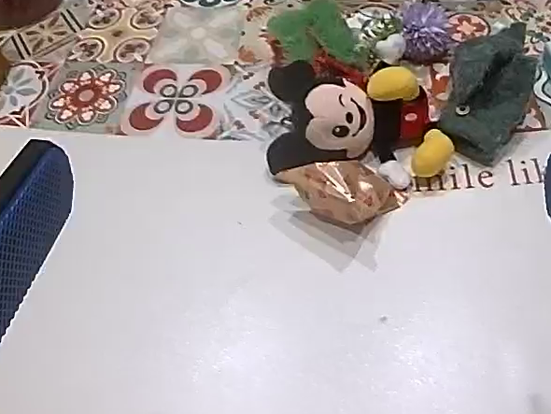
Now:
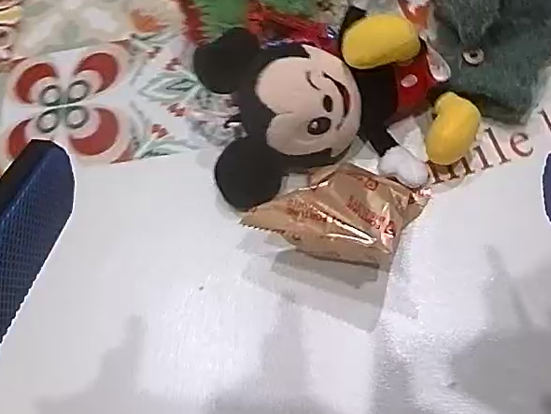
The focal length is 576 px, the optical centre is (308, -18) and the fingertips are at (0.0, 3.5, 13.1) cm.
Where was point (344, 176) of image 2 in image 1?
[347, 163]
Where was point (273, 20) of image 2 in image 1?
[331, 64]
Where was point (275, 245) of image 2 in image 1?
[295, 205]
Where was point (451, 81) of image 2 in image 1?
[440, 123]
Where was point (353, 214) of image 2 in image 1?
[345, 185]
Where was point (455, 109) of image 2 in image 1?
[435, 140]
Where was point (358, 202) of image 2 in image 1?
[351, 180]
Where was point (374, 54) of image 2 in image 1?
[385, 91]
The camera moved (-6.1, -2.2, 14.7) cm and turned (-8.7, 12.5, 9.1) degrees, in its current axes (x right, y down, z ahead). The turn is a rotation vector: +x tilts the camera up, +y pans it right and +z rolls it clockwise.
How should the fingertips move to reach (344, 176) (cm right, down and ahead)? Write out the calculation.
Same point in image 1: (347, 163)
Lens distortion: small
With the camera's turn undone = (347, 163) rotated by (8.7, -12.5, -9.1) degrees = (242, 73)
Parallax in y = 73 - 176 = -103 px
Pixels from centre = 73 - (-18) = 91 px
Depth = (focal length * move down - pixels from centre * move ahead) / parallax = (576 * (-2.2) - 91 * 14.7) / (-103) = (-1267.2 - 1337.7) / (-103) = -2604.9 / (-103) = 25.3 cm
Right of the camera ~ 1.6 cm
Down from the camera ~ 8.9 cm
From the fingertips = (right, down, depth) - fingertips = (1.6, 8.9, 25.3) - (0.0, 3.5, 13.1) = (1.6, 5.4, 12.2) cm
Would closing now pinch that exact spot? no
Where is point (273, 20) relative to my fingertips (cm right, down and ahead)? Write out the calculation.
Same point in image 1: (331, 64)
Lens distortion: small
With the camera's turn undone = (331, 64) rotated by (8.7, -12.5, -9.1) degrees = (211, -18)
Parallax in x = 211 - 273 = -62 px
Pixels from centre = 211 - 308 = -97 px
Depth = (focal length * move right - pixels from centre * move ahead) / parallax = (576 * (-6.1) - (-97) * 14.7) / (-62) = (-3513.6 - (-1425.9)) / (-62) = -2087.7 / (-62) = 33.7 cm
Right of the camera = (x - centre x) * depth / focal length = (273 - 308) * 33.7 / 576 = -2.0 cm
Down from the camera = (y - centre y) * depth / focal length = (20 - (-18)) * 33.7 / 576 = 2.2 cm
From the fingertips = (right, down, depth) - fingertips = (-2.0, 2.2, 33.7) - (0.0, 3.5, 13.1) = (-2.0, -1.3, 20.6) cm
Would closing now pinch that exact spot? no
